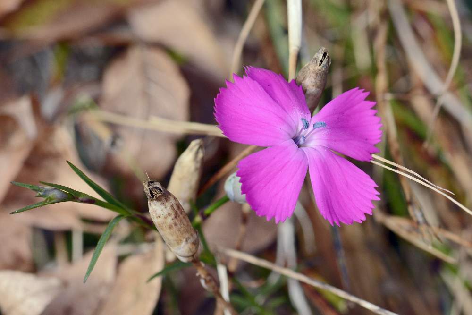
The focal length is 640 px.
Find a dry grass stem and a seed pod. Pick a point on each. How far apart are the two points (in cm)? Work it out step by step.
Dry grass stem: pixel (159, 124), depth: about 13.6 cm
Seed pod: pixel (172, 222), depth: about 9.0 cm
Offset across the image: about 1.7 cm
Depth offset = 13.6 - 9.0 = 4.6 cm
Distance = sqrt(offset across the image^2 + depth offset^2) = sqrt(1.7^2 + 4.6^2) = 4.9 cm
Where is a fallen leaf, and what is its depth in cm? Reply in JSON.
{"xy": [144, 99], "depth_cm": 14.4}
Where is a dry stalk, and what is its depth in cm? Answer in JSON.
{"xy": [391, 125], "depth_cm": 13.1}
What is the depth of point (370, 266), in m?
0.147
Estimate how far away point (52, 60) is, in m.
0.161
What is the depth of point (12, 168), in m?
0.133
